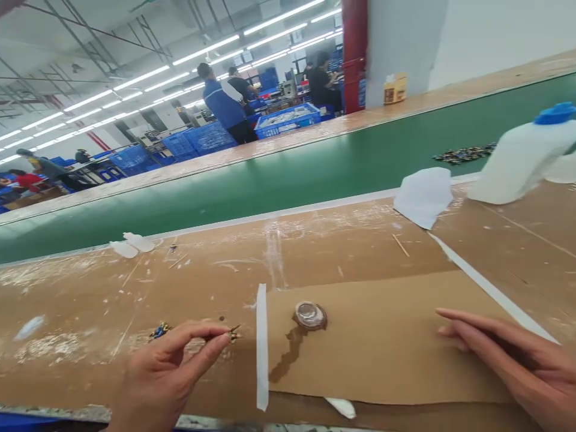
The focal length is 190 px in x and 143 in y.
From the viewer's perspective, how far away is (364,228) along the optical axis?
1.320 feet

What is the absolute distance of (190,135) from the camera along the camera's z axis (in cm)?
291.0

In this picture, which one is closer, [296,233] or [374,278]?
[374,278]

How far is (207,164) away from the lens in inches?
44.10

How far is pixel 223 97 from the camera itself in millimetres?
2131

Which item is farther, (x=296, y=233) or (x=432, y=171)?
(x=432, y=171)

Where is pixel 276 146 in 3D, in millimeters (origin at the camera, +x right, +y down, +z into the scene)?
(-64, -499, 999)

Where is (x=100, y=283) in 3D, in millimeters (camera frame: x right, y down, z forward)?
(-474, 230, 407)

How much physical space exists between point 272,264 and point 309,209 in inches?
8.22

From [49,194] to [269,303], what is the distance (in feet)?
26.659

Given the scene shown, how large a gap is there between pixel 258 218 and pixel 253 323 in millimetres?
304

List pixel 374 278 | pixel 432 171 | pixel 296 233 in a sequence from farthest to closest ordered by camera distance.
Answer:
pixel 432 171
pixel 296 233
pixel 374 278

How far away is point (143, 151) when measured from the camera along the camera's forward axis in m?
3.767

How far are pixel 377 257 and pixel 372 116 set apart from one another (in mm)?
1119

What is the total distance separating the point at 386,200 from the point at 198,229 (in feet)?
1.582

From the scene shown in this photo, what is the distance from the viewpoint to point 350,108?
214.3 centimetres

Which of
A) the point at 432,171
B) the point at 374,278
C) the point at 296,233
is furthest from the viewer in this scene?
the point at 432,171

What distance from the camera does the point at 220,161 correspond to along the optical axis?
1092 mm

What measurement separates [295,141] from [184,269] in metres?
0.960

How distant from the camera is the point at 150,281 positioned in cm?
38.5

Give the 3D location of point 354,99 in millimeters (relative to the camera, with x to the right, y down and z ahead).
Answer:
(661, -1597, 2021)

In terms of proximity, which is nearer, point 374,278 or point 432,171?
point 374,278

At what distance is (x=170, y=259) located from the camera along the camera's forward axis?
0.427 meters
